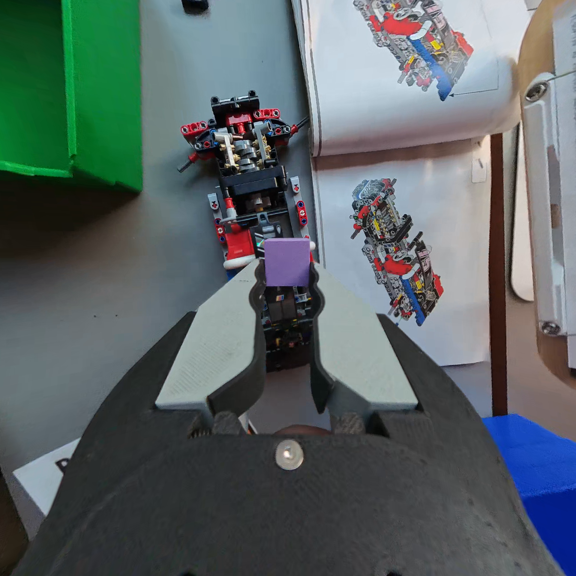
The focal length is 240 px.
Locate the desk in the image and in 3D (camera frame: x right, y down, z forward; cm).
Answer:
(93, 280), at (-19.7, -0.7, 24.5)

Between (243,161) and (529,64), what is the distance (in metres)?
0.238

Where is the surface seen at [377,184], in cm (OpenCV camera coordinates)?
(9.3, -10.8, 25.0)

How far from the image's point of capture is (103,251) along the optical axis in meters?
0.242

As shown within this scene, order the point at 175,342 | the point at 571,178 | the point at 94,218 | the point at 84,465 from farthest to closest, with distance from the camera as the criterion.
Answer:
the point at 94,218 > the point at 571,178 > the point at 175,342 > the point at 84,465

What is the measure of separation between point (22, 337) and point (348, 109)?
385 mm

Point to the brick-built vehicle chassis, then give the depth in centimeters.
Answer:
(246, 174), 19.5 centimeters

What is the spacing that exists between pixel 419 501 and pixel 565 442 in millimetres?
364

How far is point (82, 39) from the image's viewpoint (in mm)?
139

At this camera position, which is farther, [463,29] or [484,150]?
[484,150]

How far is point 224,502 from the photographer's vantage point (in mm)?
43

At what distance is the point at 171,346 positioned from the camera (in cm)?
7.9

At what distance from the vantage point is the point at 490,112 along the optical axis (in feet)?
0.702

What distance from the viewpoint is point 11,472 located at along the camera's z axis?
0.266 meters

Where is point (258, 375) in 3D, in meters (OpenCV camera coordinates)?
(-0.009, 0.028, 0.077)

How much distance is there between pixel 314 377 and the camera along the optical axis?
76 mm

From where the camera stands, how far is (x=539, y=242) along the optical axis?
202mm

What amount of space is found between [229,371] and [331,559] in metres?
0.045

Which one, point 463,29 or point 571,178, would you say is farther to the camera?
point 463,29
